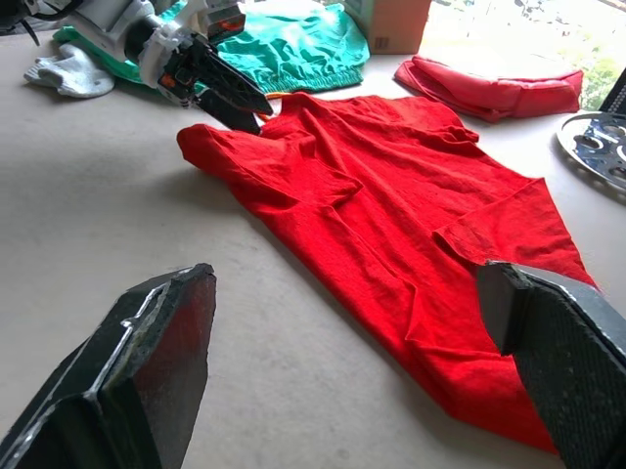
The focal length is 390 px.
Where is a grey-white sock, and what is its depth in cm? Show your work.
Pixel: (71, 75)
Edge pixels: (37, 58), (113, 88)
Size in the image = sqrt((113 - 37)^2 + (88 - 58)^2) = 82 px
Actual size ≈ 10.6 cm
Distance = focal length * actual size / size in the image = 390 * 10.6 / 82 = 50.4 cm
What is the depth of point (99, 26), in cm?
32.5
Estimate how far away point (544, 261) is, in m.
0.306
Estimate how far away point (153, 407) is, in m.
0.063
